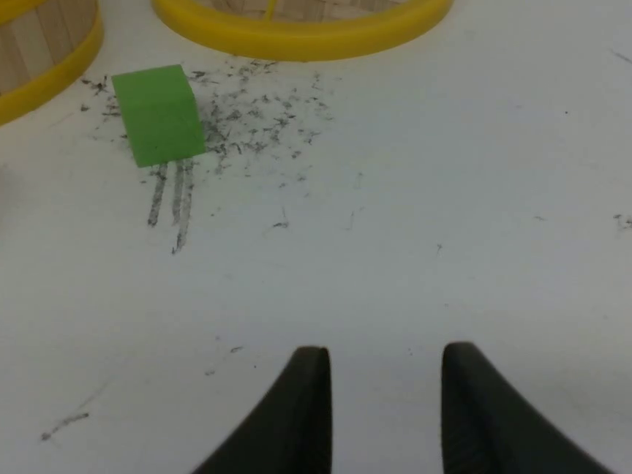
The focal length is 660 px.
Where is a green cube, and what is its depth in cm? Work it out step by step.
Position in the image: (153, 91)
Edges: (148, 70), (171, 160)
Apparent size = sqrt((171 - 148)^2 + (160 - 70)^2) = 93 px
Actual size ≈ 4.4 cm
Depth = focal length * actual size / apparent size = 660 * 4.4 / 93 = 31.2 cm
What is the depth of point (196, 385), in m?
0.231
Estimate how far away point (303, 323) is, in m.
0.250
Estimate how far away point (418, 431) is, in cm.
22.0
